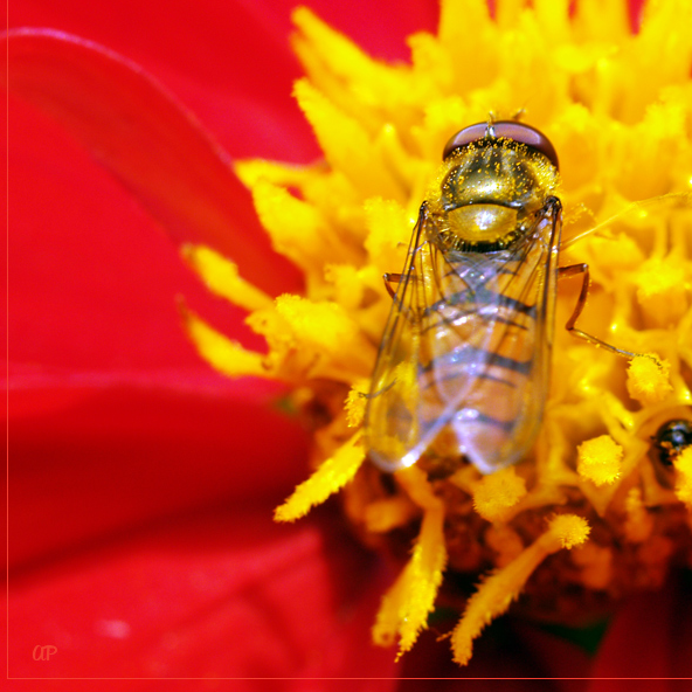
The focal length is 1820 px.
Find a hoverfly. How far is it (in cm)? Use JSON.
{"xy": [473, 306], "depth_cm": 5.2}
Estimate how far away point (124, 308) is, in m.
0.063
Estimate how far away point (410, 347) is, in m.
0.051
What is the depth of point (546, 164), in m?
0.056
